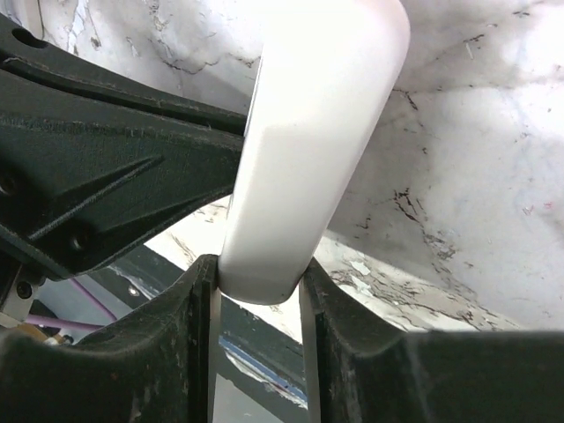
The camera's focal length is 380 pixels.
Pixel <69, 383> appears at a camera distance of 4.4 cm.
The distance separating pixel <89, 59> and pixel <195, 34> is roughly 8.4 cm.
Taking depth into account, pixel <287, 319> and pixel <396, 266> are 9.1 cm apart.
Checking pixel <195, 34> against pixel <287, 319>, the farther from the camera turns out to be pixel <287, 319>.
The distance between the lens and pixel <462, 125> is 10.6 cm.
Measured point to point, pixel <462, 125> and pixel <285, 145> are 5.2 cm apart.
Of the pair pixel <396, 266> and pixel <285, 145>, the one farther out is pixel <396, 266>.
